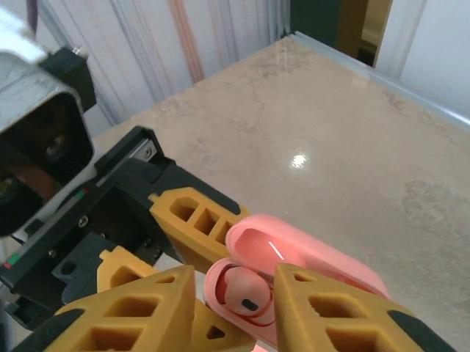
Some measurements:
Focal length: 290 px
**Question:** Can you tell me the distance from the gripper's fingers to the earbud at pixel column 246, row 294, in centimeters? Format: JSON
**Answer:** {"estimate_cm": 1.4}

